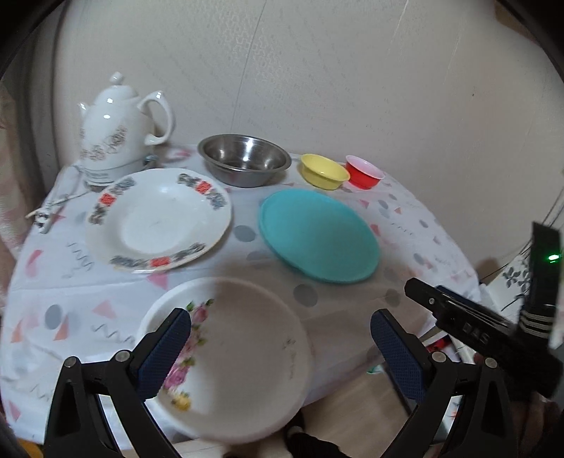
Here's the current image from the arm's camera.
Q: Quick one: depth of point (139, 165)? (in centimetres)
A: 29.6
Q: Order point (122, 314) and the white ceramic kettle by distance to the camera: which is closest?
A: point (122, 314)
